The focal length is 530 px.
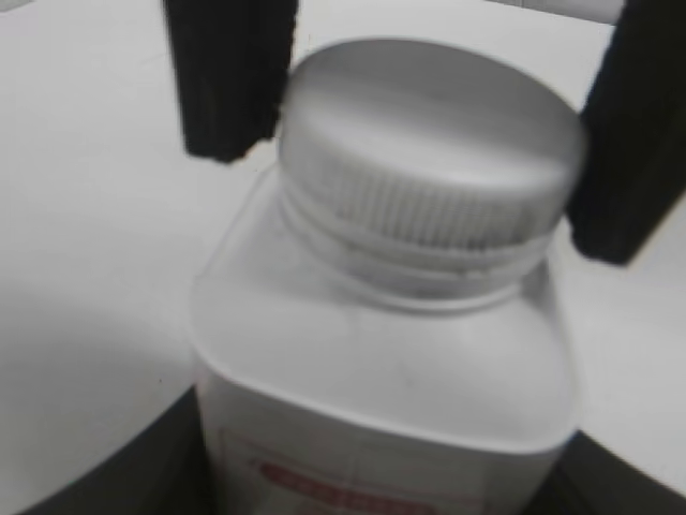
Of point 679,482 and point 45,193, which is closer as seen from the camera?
point 679,482

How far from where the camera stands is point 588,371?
158 millimetres

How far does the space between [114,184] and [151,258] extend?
44 millimetres

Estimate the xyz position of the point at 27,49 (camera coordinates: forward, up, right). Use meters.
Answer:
(0.271, 0.097, -0.161)

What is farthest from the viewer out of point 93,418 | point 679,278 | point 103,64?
point 103,64

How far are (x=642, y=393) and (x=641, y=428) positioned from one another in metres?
0.012

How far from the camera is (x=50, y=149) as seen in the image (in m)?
0.213

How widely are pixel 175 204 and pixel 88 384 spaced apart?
0.250ft

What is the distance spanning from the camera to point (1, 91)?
240mm

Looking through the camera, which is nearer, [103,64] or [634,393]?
[634,393]

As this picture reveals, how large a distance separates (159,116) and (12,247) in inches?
3.58

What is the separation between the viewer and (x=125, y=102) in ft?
0.801

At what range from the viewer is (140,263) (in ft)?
0.568

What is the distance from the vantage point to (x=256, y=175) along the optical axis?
0.215 metres

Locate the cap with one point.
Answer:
[429,138]

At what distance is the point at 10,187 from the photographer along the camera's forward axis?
0.194 meters

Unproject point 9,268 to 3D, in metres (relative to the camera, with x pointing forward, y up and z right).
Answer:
(0.166, -0.009, -0.104)

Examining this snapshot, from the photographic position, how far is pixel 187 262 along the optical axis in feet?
0.575
